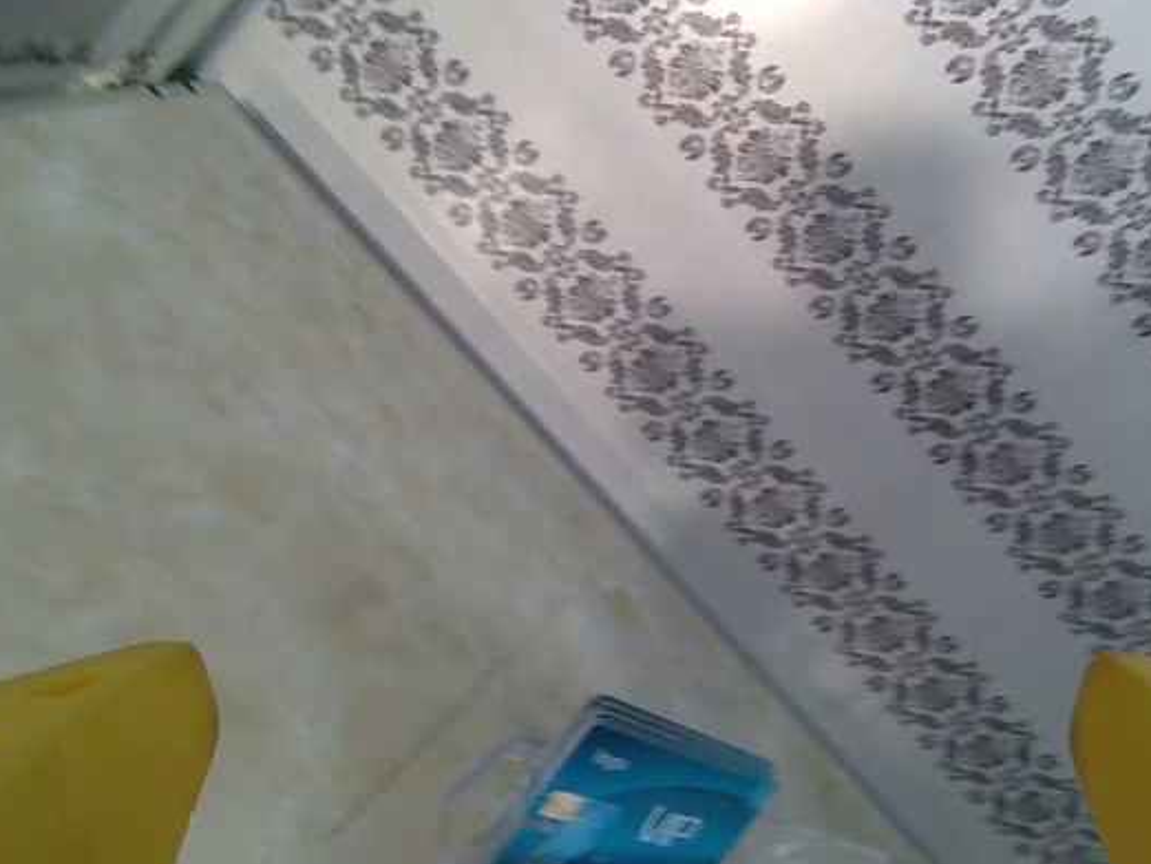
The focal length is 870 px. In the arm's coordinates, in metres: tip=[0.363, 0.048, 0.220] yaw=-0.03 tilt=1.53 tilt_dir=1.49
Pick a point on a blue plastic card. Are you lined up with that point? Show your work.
Blue plastic card: pixel (628, 812)
Going straight down, the gripper lands: below the image
Offset right in the image ≈ 0.114 m
Offset up in the image ≈ 0.089 m
Image right, in the arm's axes = (cos(yaw), sin(yaw)) = (cos(-0.03), sin(-0.03)) = (1.000, -0.030)
Image up, in the arm's axes = (-sin(yaw), cos(yaw)) = (0.030, 1.000)
Move = offset right × image right + offset up × image up = 0.114 × (1.000, -0.030) + 0.089 × (0.030, 1.000) = (0.117, 0.086) m
New position = tip + move = (0.363, 0.048) + (0.117, 0.086) = (0.480, 0.134) m
Distance to move = √(0.117² + 0.086²) = 0.145 m
Lined up (within 0.02 m)? 0.145 ≥ 0.02, so no
